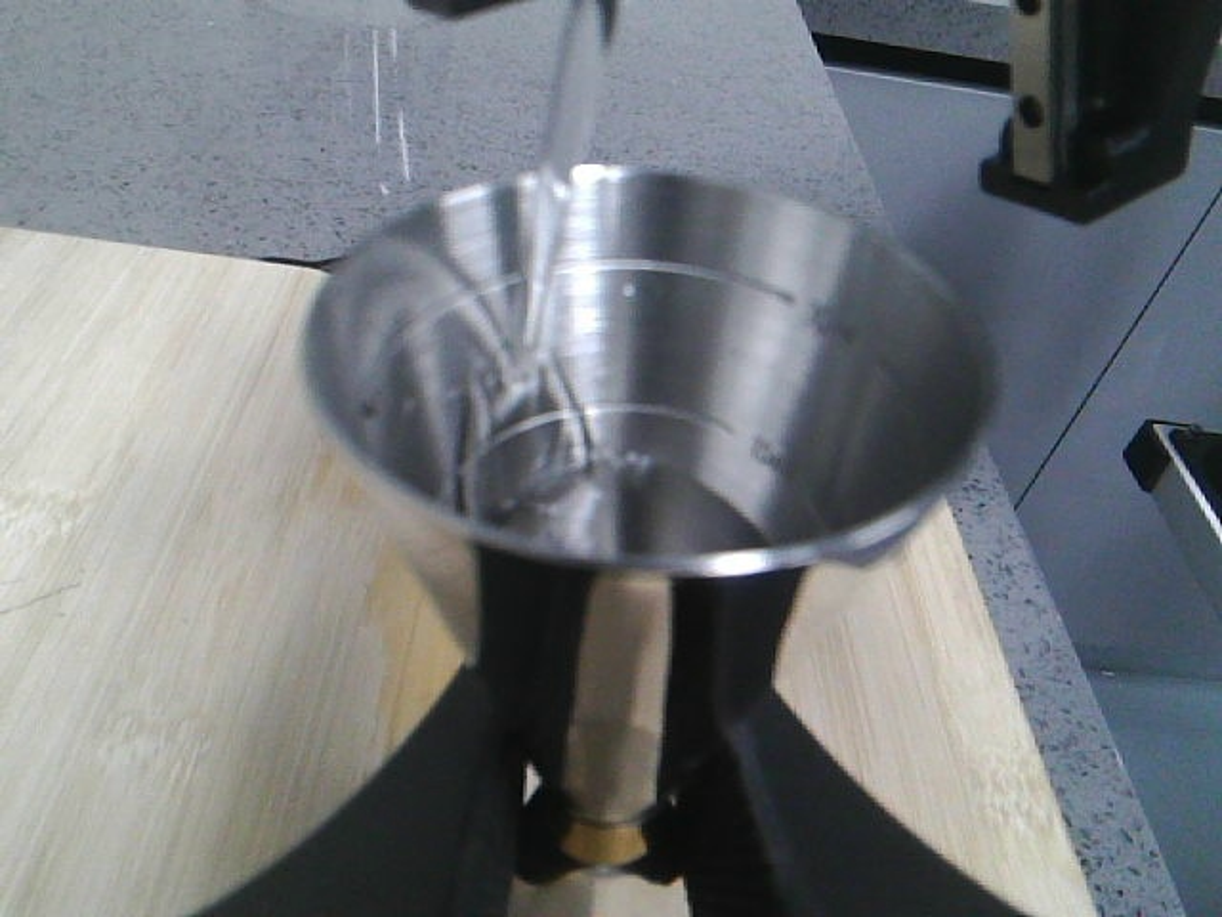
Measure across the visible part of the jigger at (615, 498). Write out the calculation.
Actual size ≈ 7.7 cm
Edges: (615, 169), (615, 870)
Size in the image = 870 − 169 = 701 px
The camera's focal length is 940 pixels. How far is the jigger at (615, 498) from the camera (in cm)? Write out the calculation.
Distance from the camera = focal length × actual size / size in the image = 940 × 7.7 / 701 = 10.3 cm
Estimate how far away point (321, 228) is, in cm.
34.3
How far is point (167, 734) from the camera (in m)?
0.178
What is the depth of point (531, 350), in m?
0.116
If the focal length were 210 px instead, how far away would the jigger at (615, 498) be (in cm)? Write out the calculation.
Distance from the camera = focal length × actual size / size in the image = 210 × 7.7 / 701 = 2.3 cm
